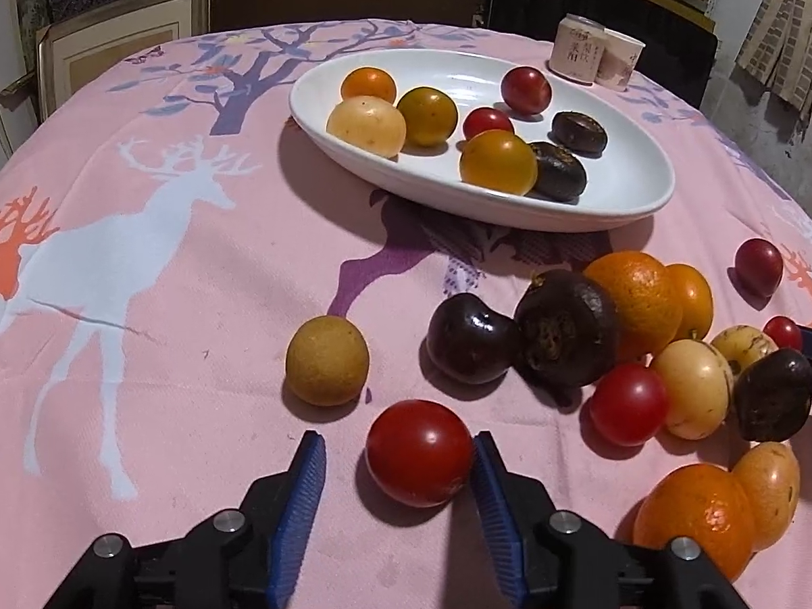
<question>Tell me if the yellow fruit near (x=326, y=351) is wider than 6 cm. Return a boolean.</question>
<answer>false</answer>
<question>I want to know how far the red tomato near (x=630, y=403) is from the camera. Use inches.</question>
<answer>4.9 in</answer>
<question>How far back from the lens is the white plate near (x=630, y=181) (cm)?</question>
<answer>23.3 cm</answer>
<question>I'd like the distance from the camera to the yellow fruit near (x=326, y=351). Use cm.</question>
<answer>12.4 cm</answer>
